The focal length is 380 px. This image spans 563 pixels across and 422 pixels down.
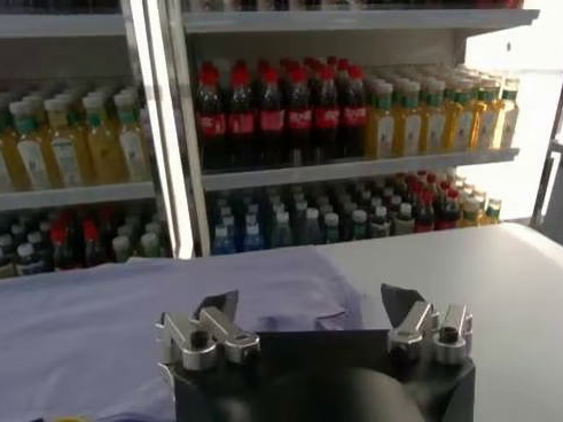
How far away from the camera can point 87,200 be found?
894mm

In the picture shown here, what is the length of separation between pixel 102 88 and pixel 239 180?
1.339 feet

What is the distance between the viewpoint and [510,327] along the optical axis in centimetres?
31.1

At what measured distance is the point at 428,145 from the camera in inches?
39.10

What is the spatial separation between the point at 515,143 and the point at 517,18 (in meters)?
0.325

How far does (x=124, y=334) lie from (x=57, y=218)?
0.847 metres

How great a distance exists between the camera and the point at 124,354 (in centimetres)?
30.5

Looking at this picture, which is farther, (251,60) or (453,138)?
(251,60)

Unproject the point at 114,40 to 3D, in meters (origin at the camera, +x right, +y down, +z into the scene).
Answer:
(-0.479, -0.488, 1.099)

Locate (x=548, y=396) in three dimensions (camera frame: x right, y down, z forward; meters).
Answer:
(0.186, 0.129, 0.249)

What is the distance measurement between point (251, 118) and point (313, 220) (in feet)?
1.010

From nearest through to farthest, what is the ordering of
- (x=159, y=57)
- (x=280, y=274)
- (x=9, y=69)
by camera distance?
(x=280, y=274) < (x=159, y=57) < (x=9, y=69)

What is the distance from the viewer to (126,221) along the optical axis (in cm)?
108.3

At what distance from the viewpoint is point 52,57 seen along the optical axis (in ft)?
3.607

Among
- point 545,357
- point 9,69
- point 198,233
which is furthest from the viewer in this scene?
point 9,69

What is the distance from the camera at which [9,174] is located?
87.7 cm

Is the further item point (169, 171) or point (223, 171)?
point (223, 171)

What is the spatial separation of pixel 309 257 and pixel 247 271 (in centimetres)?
7.2

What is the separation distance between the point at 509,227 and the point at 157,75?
0.666m

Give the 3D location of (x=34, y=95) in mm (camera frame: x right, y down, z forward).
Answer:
(-574, -269, 904)

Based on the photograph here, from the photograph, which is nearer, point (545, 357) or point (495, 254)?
point (545, 357)

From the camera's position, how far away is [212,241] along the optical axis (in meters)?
1.022

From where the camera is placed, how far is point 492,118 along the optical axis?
0.990 metres
